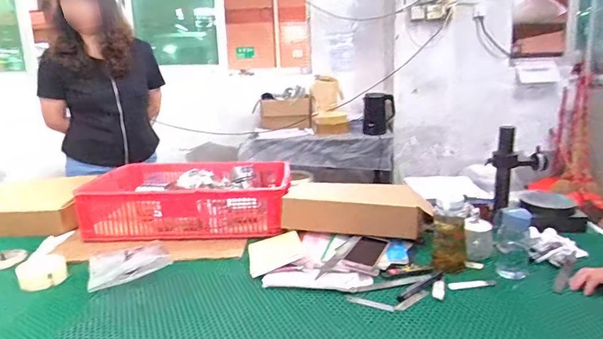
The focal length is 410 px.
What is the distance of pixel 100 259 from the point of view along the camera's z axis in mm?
960

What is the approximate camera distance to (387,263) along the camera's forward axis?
0.971 m

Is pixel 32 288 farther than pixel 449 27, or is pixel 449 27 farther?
pixel 449 27

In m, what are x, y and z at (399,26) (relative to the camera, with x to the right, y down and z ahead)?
(0.617, -0.898, 2.575)

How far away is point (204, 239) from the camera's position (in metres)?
1.176

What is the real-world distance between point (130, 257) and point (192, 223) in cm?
22.7

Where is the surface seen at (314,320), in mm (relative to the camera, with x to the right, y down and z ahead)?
(25, 285, 770)

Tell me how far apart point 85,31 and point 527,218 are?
1551 millimetres

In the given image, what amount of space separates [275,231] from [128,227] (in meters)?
0.421

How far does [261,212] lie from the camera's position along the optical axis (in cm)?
118.3

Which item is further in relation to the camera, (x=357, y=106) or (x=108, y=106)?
(x=357, y=106)

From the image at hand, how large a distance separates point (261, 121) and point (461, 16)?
1458mm

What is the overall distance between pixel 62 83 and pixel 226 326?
4.091ft

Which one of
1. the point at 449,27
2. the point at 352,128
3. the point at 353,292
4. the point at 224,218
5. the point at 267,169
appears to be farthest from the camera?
the point at 352,128

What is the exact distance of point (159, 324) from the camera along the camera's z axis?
783 millimetres

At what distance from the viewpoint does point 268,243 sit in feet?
3.779

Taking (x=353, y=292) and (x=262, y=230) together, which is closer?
(x=353, y=292)

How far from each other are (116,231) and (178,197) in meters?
0.201

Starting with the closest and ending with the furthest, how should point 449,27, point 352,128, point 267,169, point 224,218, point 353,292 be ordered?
point 353,292 → point 224,218 → point 267,169 → point 449,27 → point 352,128

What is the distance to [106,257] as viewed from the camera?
966mm

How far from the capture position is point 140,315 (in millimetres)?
808

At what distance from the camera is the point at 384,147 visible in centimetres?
261.0

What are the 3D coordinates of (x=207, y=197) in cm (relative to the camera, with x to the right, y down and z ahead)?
(-26.9, 8.0, 117.6)
